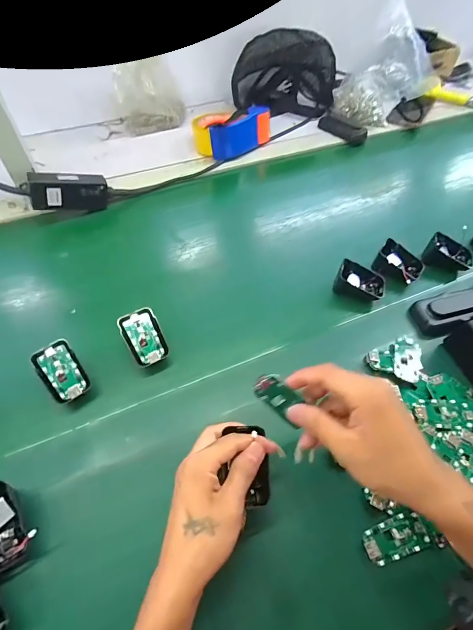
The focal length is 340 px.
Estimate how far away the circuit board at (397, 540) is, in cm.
32.5
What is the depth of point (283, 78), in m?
0.717
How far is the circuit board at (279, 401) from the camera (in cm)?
31.0
